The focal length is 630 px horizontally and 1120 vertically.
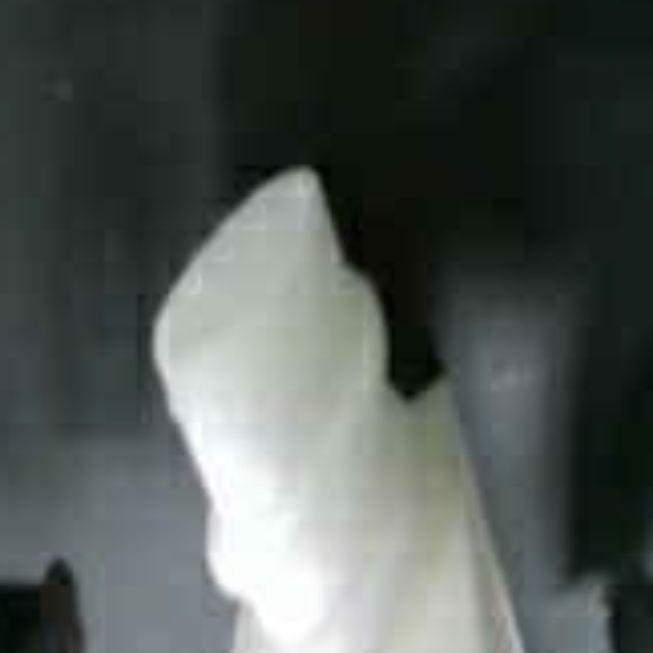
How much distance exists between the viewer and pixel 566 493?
0.089m

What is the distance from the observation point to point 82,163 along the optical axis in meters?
0.080

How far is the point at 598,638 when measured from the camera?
0.095 meters

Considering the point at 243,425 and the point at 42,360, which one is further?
the point at 42,360

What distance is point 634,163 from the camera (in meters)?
0.077

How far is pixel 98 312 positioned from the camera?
0.085 meters

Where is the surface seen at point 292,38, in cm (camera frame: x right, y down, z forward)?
(-0.4, -1.9, 7.5)

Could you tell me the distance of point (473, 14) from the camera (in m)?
0.073

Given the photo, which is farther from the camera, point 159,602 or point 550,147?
point 159,602

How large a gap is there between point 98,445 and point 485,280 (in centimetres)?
5.5

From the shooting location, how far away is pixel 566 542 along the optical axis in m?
0.091

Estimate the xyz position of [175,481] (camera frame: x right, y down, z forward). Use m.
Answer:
(-0.022, 0.013, 0.092)

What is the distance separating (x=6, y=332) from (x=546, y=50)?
0.073 metres

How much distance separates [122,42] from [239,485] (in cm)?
3.6

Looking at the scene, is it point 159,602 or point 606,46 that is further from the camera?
point 159,602

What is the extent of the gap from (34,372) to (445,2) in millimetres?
62

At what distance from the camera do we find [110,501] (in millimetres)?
93

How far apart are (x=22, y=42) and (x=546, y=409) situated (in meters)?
0.072

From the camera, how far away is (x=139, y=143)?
0.079 m

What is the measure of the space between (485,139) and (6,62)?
2.33 inches

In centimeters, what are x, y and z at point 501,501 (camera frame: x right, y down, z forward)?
(2.4, 1.4, 9.0)
